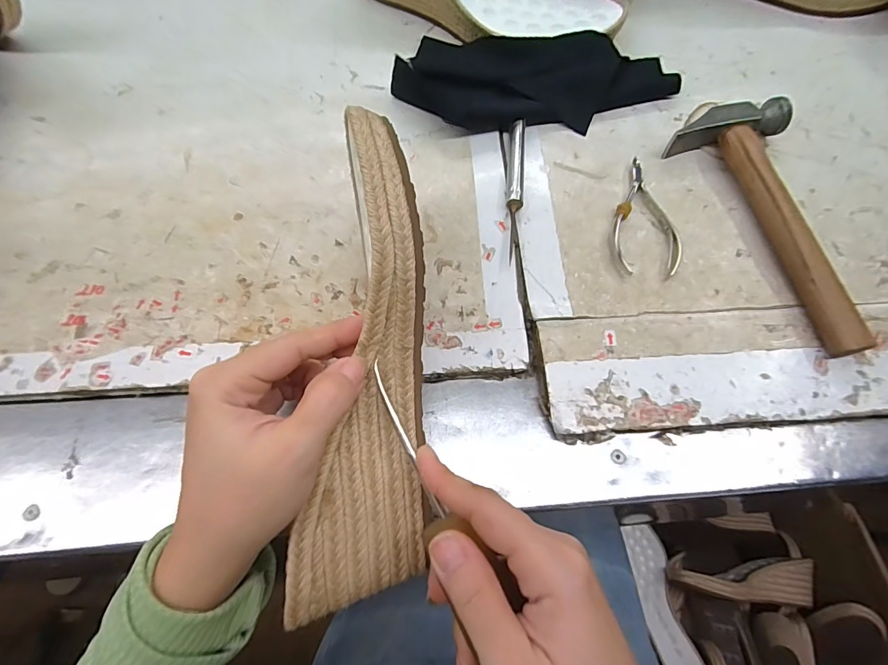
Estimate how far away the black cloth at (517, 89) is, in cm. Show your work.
Endpoints: (390, 84), (681, 82)
Actual span ~ 23.6 cm
Apparent span = sqrt((681 - 390)**2 + (84 - 82)**2) = 291 px
Focal length ~ 430 px
Depth = focal length * actual span / apparent span = 430 * 23.6 / 291 = 34.9 cm
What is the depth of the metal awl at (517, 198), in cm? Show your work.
Endpoints: (517, 120), (511, 260)
Actual span ~ 10.5 cm
Apparent span = sqrt((517 - 511)**2 + (260 - 120)**2) = 140 px
Depth = focal length * actual span / apparent span = 430 * 10.5 / 140 = 32.2 cm
